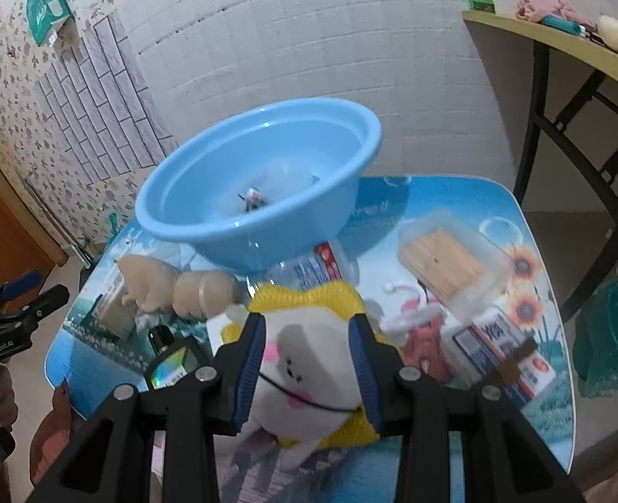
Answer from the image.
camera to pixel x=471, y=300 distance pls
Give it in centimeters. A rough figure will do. 19 cm.
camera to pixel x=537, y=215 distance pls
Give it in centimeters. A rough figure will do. 78 cm.
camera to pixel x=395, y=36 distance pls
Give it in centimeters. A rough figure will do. 49 cm.
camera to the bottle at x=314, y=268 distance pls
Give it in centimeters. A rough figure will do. 21 cm.
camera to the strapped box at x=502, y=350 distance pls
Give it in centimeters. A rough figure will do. 14 cm.
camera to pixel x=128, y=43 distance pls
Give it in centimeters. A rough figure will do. 53 cm.
